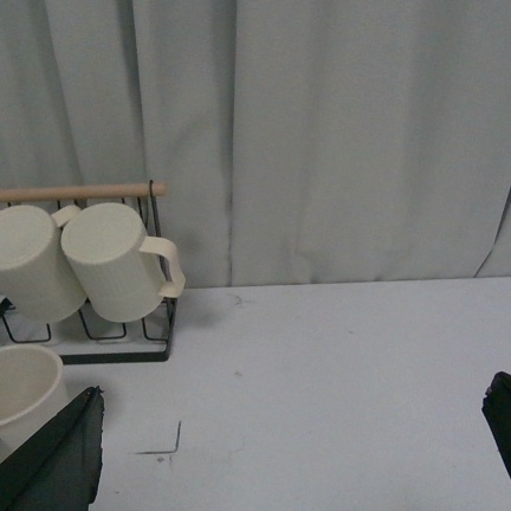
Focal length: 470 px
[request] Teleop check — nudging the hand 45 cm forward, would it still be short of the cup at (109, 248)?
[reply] nope
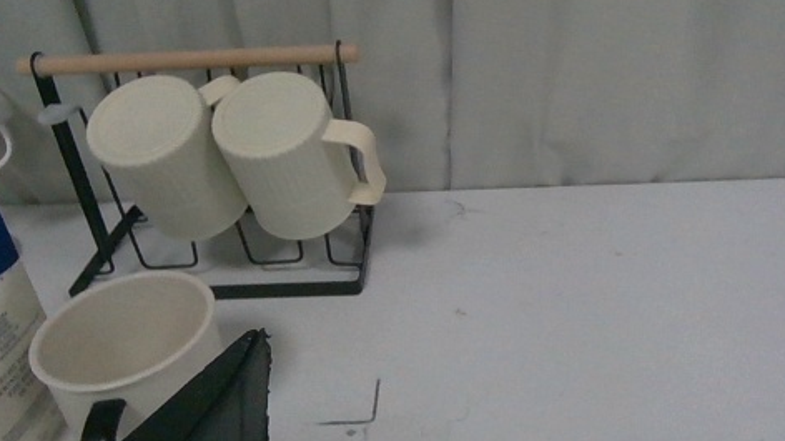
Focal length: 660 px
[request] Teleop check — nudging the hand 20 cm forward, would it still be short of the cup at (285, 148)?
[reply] yep
